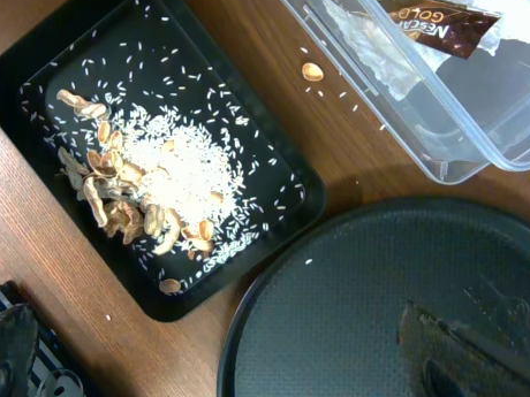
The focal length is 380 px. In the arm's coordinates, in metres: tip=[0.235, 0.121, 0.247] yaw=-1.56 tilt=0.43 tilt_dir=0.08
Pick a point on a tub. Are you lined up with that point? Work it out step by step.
Tub: at (452, 144)
Where the gripper would land: (228, 219)
Gap right in the image ~ 0.204 m
Gap up in the image ~ 0.072 m
Image right, in the arm's axes = (cos(yaw), sin(yaw)) = (cos(-1.56), sin(-1.56)) = (0.011, -1.000)
Image up, in the arm's axes = (-sin(yaw), cos(yaw)) = (1.000, 0.011)
Move = gap right * image right + gap up * image up = 0.204 * (0.011, -1.000) + 0.072 * (1.000, 0.011) = (0.074, -0.203) m
Goal = tip + move = (0.235, 0.121) + (0.074, -0.203) = (0.309, -0.082) m
Distance to move = sqrt(0.074**2 + (-0.203)**2) = 0.216 m
Lined up (within 0.02 m)? 0.216 >= 0.02, so no
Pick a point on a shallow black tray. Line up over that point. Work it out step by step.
Shallow black tray: at (24, 69)
Where the gripper would land: (228, 219)
Gap right in the image ~ -0.188 m
Gap up in the image ~ 0.136 m
Image right, in the arm's axes = (cos(yaw), sin(yaw)) = (cos(-1.56), sin(-1.56)) = (0.011, -1.000)
Image up, in the arm's axes = (-sin(yaw), cos(yaw)) = (1.000, 0.011)
Move = gap right * image right + gap up * image up = -0.188 * (0.011, -1.000) + 0.136 * (1.000, 0.011) = (0.134, 0.189) m
Goal = tip + move = (0.235, 0.121) + (0.134, 0.189) = (0.369, 0.310) m
Distance to move = sqrt(0.134**2 + 0.189**2) = 0.232 m
Lined up to begin with (within 0.02 m)? 0.232 >= 0.02, so no
